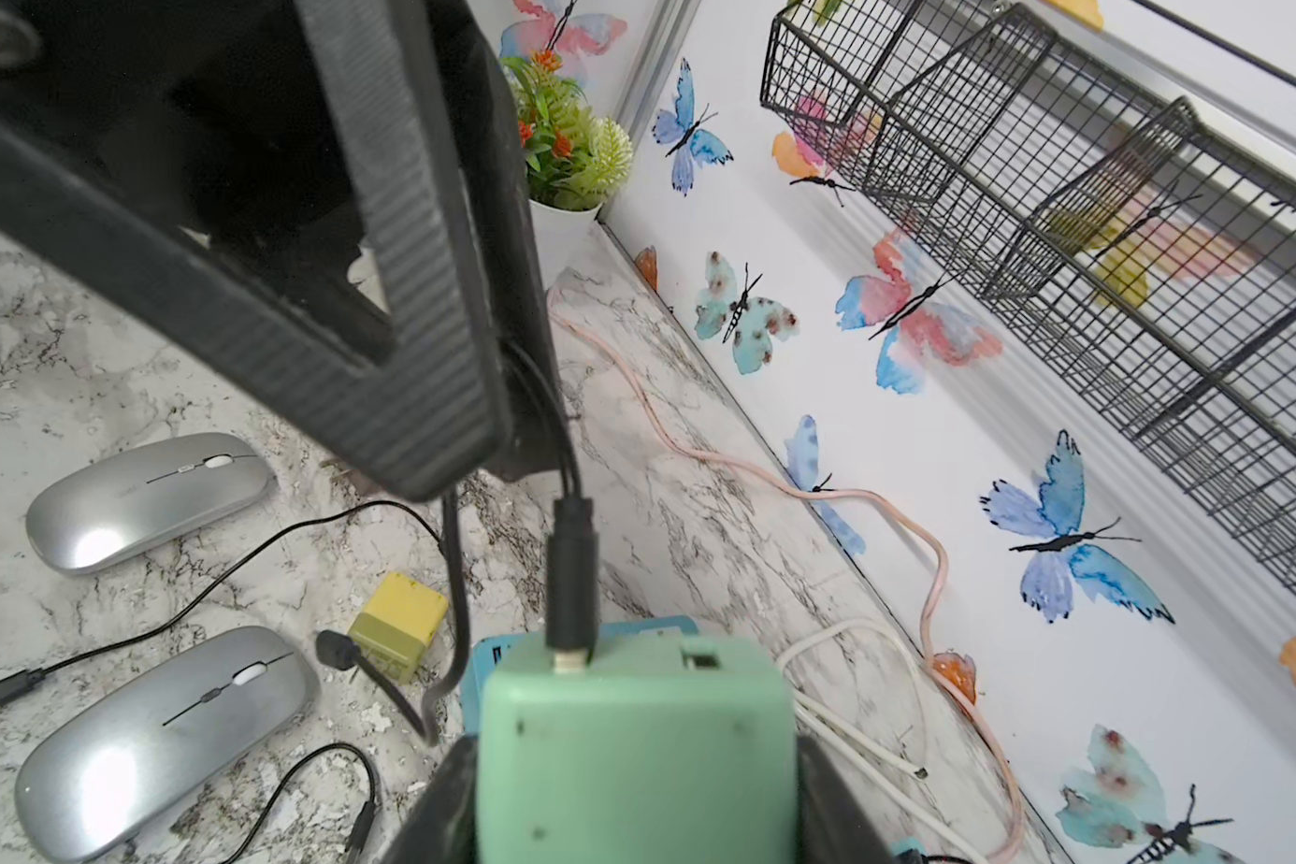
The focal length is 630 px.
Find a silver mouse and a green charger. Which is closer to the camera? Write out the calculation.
Silver mouse: pixel (175, 726), depth ≈ 28.1 cm
Green charger: pixel (637, 757), depth ≈ 7.4 cm
Comparison: 7.4 < 28.1
Closer: green charger
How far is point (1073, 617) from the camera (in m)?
0.491
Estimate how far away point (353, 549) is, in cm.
39.7
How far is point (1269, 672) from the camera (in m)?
0.412
